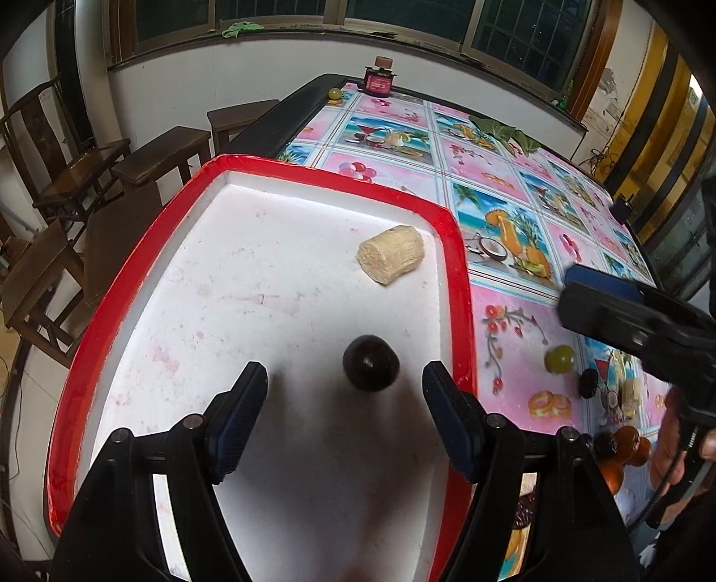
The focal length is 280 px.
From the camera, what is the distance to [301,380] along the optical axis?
5.54 inches

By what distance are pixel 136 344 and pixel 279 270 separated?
10.6cm

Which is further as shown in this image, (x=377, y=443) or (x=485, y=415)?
(x=377, y=443)

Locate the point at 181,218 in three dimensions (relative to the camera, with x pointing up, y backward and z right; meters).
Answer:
(0.055, -0.171, -0.118)

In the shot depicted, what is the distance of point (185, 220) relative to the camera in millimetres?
175

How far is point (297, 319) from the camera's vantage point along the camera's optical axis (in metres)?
0.160

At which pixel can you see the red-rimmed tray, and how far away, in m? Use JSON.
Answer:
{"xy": [457, 251], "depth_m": 0.190}

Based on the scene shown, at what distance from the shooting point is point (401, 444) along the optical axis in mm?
130

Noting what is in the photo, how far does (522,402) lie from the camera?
0.155 metres

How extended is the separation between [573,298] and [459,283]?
100mm

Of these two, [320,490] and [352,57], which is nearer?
[320,490]

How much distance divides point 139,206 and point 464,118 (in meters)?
0.858

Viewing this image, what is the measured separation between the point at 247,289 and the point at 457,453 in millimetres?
145

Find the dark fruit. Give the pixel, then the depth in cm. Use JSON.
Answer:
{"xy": [370, 363], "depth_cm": 13.1}

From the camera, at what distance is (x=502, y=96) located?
2.974 ft

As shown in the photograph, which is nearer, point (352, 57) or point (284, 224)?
point (284, 224)

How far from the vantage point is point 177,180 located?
1240 millimetres

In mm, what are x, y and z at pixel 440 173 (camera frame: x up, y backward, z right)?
(147, -300, 118)

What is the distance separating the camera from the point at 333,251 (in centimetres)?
19.3
